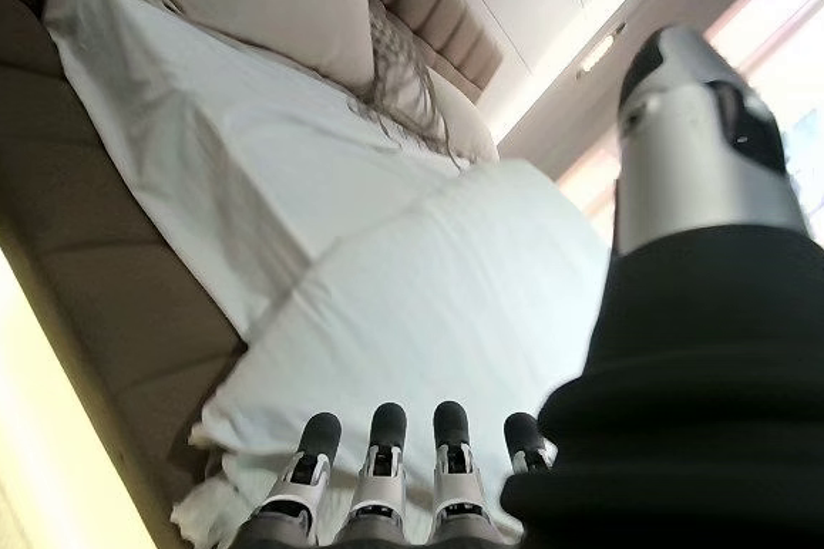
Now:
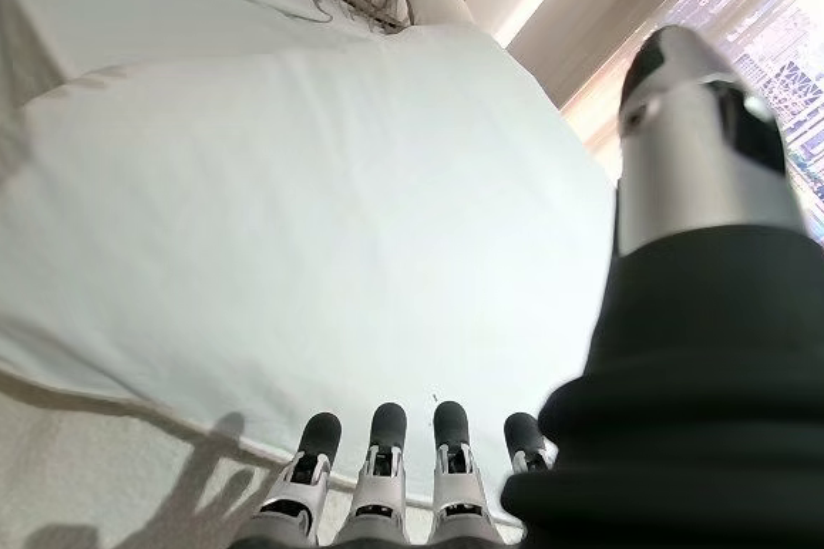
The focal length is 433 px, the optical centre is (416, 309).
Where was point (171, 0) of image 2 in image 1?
[322, 158]
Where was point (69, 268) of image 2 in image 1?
[370, 400]
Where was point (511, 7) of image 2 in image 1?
[507, 108]
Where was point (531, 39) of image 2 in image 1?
[522, 132]
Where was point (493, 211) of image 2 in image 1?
[571, 325]
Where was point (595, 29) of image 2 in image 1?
[578, 128]
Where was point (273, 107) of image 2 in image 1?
[441, 263]
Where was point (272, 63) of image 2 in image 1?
[427, 224]
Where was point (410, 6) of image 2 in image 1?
[445, 123]
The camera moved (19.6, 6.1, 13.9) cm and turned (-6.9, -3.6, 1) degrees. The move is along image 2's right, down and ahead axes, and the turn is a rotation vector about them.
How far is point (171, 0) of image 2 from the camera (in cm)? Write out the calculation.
Match in image 1: (322, 158)
Lens distortion: small
Corrected for the turn = (322, 158) rotated by (6.9, 3.6, -1) degrees = (343, 100)
Disparity in x = 343 - 171 = 172 px
Pixels from centre = 343 - 416 = -73 px
Depth = (focal length · move right - pixels from centre · move ahead) / disparity = (433 · 19.6 - (-73) · 13.9) / 172 = (8486.8 - (-1014.7)) / 172 = 9501.5 / 172 = 55.2 cm
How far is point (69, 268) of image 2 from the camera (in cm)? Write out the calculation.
Match in image 1: (370, 400)
Lens distortion: small
Corrected for the turn = (370, 400) rotated by (6.9, 3.6, -1) degrees = (399, 347)
Disparity in x = 399 - 69 = 330 px
Pixels from centre = 399 - 416 = -17 px
Depth = (focal length · move right - pixels from centre · move ahead) / disparity = (433 · 19.6 - (-17) · 13.9) / 330 = (8486.8 - (-236.3)) / 330 = 8723.1 / 330 = 26.4 cm
